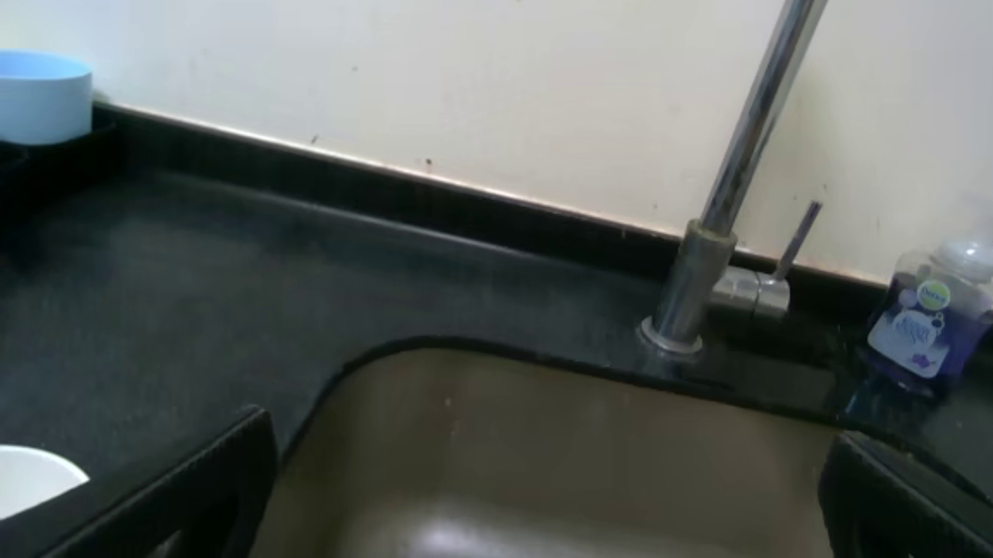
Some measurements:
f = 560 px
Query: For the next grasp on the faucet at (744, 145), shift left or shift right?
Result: right
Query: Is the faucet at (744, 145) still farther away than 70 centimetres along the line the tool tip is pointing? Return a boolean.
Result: false
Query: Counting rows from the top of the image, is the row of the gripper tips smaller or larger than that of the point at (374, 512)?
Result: smaller
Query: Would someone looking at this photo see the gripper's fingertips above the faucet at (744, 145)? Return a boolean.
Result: false
